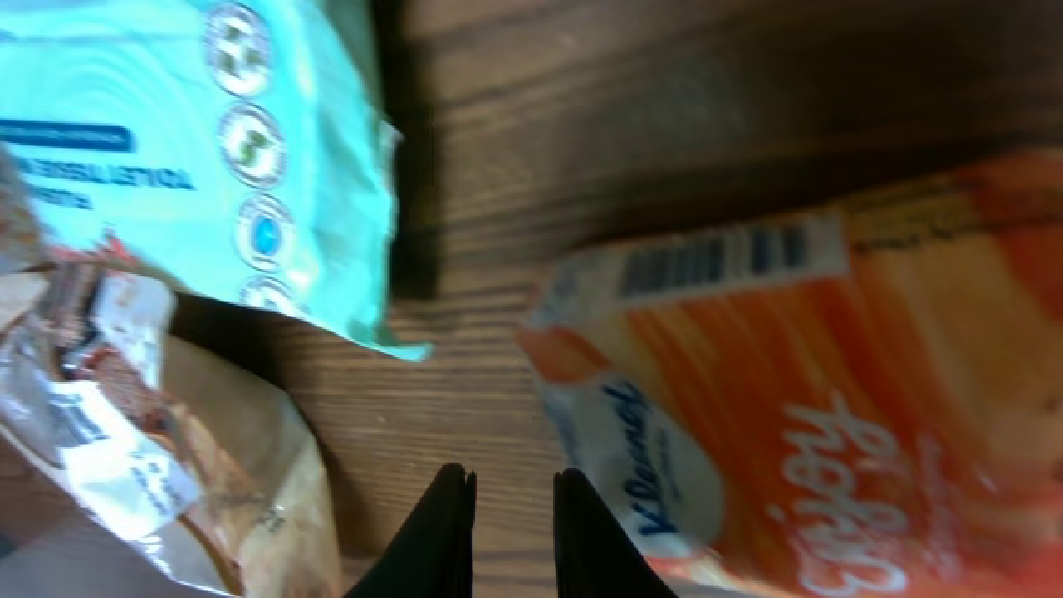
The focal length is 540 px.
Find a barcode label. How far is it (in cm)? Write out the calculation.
Position in the image: (751, 256)
Edges: (621, 275), (843, 243)
Size in pixels = √((843 - 621)² + (275 - 243)²) = 224 px
Actual size ≈ 2.9 cm
Distance = focal length × actual size / size in pixels = 540 × 2.9 / 224 = 7.0 cm
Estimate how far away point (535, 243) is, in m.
0.11
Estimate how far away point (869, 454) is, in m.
0.06
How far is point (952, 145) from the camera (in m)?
0.07
